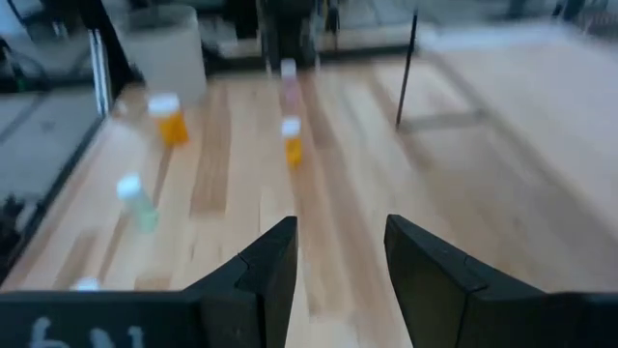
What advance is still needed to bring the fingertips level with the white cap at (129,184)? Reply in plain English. Depth-wise, along the approach, the white cap at (129,184) lies in front of the fingers by 22.6 cm.
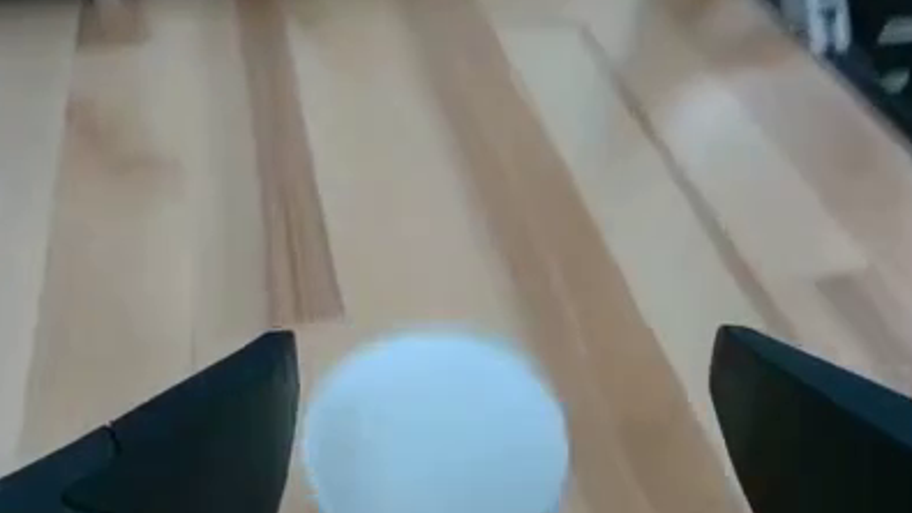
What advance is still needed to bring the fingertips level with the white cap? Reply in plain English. Depth-wise, along the approach, the white cap lies in front of the fingers by 0.9 cm.
